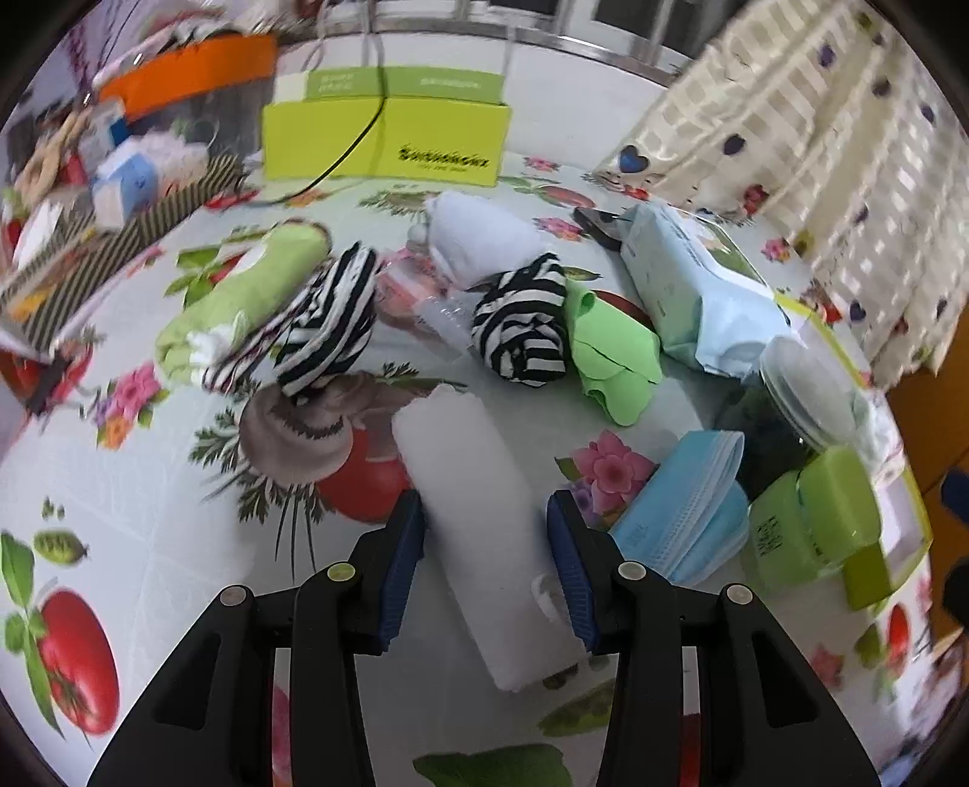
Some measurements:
Question: Which side of the green cloth @ (213, 326) would you tap to send it toward the middle of the picture, right or left?
Answer: left

Question: If arms enter from the left and right edges of the photo and the nearer arm always does the grasp, should the left arm take the green cloth @ (213, 326)?
Answer: yes

